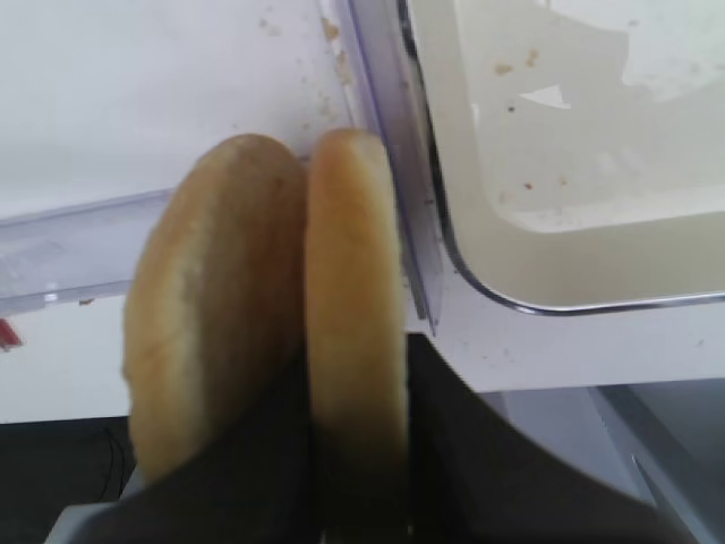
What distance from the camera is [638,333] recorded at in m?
0.184

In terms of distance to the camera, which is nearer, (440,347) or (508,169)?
(508,169)

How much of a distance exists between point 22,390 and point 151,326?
20.0 cm

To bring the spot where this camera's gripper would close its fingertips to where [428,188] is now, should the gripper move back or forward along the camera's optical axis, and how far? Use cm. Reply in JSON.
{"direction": "forward", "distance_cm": 4.0}

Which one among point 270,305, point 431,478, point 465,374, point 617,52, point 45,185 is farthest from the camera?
point 465,374

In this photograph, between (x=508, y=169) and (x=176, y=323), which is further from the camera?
(x=508, y=169)

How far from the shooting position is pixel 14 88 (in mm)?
159

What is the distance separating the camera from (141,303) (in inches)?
3.53

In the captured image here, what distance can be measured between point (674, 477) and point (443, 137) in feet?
0.886

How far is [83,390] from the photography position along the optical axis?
238 millimetres

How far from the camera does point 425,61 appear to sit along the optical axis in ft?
0.457

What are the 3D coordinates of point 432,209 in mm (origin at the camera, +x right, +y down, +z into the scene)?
(20, -11, 165)

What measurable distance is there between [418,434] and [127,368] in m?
0.048

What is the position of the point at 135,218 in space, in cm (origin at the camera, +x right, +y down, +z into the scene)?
(-7.4, -0.9, 18.0)

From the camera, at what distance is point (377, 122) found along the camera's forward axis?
152mm

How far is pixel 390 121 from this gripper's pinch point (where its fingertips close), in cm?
6.9

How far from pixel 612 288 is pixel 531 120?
0.049m

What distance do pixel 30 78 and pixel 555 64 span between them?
0.466 ft

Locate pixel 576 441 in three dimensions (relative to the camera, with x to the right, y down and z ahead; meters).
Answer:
(0.154, 0.142, 0.406)

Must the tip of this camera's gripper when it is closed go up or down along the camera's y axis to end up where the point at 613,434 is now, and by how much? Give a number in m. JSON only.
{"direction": "down", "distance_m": 0.104}

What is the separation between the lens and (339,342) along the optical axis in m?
0.078

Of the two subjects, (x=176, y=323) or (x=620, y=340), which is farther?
(x=620, y=340)

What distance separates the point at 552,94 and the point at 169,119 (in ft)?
0.343

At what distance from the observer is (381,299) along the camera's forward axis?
79 millimetres

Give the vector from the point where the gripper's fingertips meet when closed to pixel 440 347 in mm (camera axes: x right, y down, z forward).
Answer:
(26, 8, 78)

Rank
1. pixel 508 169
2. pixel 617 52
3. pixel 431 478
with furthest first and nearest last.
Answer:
pixel 508 169 → pixel 617 52 → pixel 431 478

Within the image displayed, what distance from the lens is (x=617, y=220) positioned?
15.8 centimetres
